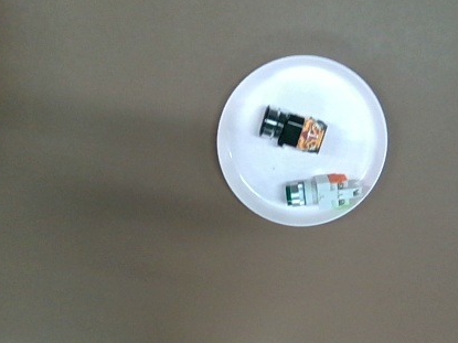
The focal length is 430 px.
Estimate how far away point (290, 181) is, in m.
0.491
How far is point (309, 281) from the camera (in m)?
0.531
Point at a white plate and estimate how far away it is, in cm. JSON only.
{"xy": [305, 85], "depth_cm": 45.4}
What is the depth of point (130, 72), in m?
0.455
